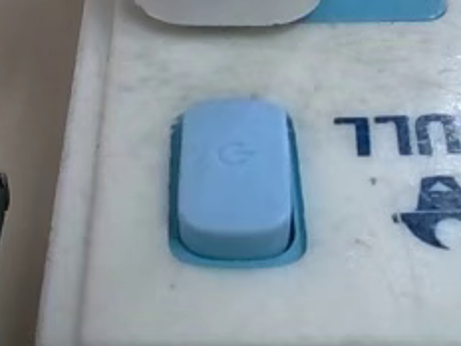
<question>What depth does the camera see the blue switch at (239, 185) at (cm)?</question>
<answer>Around 8 centimeters.</answer>
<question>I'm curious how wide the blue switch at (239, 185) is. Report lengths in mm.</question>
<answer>About 11 millimeters, judging by the image.</answer>
